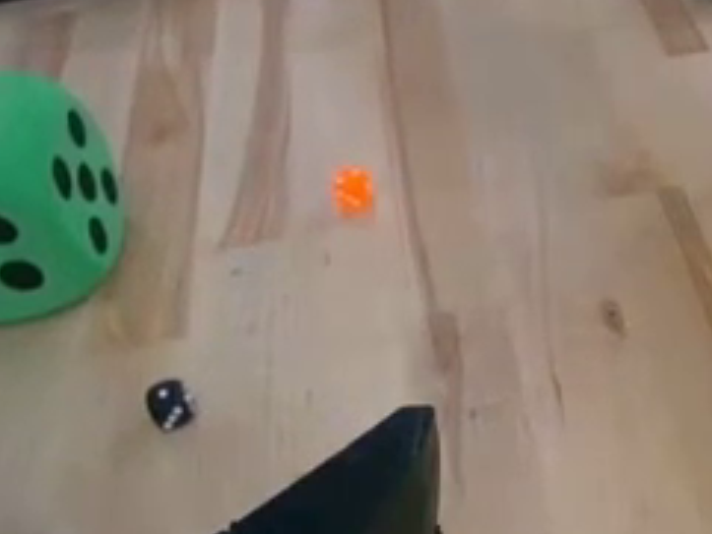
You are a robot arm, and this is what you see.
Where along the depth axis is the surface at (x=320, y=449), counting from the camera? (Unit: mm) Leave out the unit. 360
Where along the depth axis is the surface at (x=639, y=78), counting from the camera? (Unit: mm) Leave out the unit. 473
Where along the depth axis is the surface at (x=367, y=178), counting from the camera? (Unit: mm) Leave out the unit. 457
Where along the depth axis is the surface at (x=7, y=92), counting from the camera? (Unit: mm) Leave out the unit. 430
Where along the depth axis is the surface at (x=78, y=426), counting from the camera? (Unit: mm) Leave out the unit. 398
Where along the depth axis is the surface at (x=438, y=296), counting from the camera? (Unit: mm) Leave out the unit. 400
